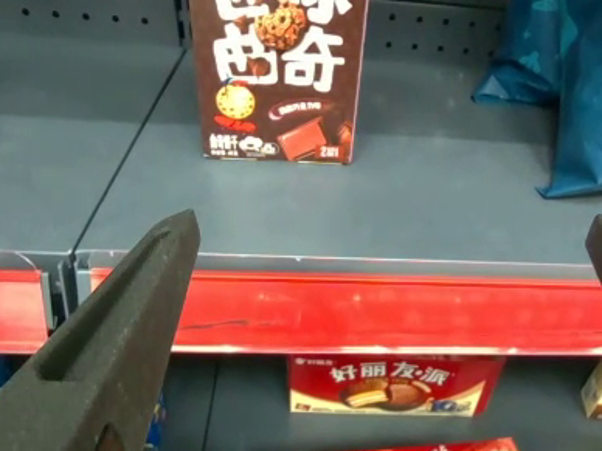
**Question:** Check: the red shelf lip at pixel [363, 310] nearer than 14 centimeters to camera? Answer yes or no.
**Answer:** no

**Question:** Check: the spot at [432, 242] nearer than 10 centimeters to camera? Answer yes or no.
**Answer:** no

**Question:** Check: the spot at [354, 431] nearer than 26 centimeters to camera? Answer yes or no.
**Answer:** no

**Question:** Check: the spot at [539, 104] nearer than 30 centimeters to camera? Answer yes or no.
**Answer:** no

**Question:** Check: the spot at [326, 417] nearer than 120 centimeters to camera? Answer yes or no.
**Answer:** yes

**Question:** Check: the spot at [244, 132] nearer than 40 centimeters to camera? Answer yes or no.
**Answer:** yes

